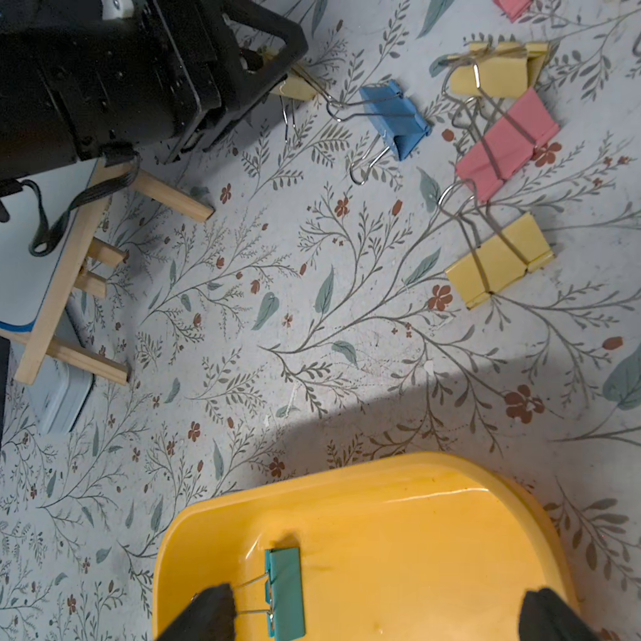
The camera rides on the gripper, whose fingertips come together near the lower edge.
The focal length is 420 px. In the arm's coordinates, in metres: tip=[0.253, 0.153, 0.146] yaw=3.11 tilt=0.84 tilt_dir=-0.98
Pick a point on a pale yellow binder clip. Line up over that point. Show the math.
Pale yellow binder clip: pixel (501, 257)
Going straight down, the gripper lands at: (537, 527)
Offset right in the image ≈ -0.007 m
Offset up in the image ≈ 0.127 m
Image right, in the arm's axes = (cos(yaw), sin(yaw)) = (cos(3.11), sin(3.11)) = (-1.000, 0.032)
Image up, in the arm's axes = (-sin(yaw), cos(yaw)) = (-0.032, -1.000)
Move = offset right × image right + offset up × image up = -0.007 × (-1.000, 0.032) + 0.127 × (-0.032, -1.000) = (0.003, -0.127) m
New position = tip + move = (0.253, 0.153) + (0.003, -0.127) = (0.256, 0.026) m
Length of the move = √(0.003² + (-0.127)²) = 0.127 m
Lined up before the move (within 0.02 m)? 0.127 ≥ 0.02, so no
